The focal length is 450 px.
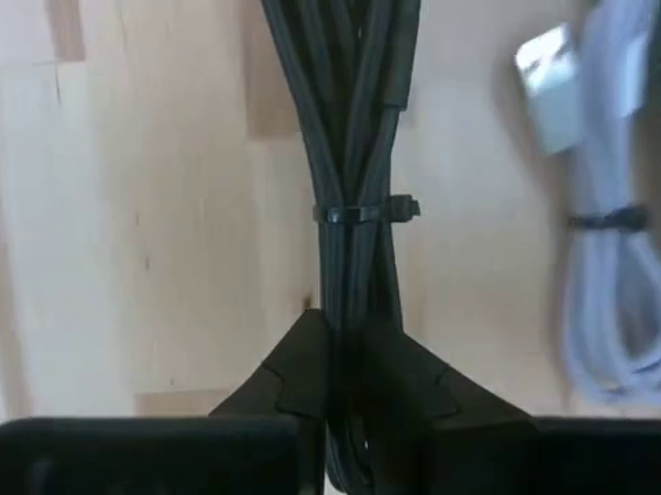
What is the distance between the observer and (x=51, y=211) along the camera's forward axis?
12.6cm

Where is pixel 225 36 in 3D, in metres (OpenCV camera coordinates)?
(-0.029, -0.058, 0.121)

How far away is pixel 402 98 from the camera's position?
105 mm

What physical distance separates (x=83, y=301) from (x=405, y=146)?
10.6 cm

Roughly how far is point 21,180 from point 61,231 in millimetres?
19

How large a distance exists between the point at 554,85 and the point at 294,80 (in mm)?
65

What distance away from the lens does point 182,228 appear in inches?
5.05

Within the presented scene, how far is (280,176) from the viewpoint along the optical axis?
0.416ft

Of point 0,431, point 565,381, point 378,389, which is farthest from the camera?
point 565,381

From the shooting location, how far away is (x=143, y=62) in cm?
12.1

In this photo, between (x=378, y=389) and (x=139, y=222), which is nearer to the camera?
(x=378, y=389)

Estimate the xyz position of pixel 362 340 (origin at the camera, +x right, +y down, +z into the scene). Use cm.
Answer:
(0.6, 1.9, 9.0)

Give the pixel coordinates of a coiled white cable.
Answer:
[606,261]

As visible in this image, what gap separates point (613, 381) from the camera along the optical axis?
0.417ft

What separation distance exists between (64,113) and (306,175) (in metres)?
0.072

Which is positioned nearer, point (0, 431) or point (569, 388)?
point (0, 431)

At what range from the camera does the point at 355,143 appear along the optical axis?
10.3 centimetres

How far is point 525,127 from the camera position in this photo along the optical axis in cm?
12.7
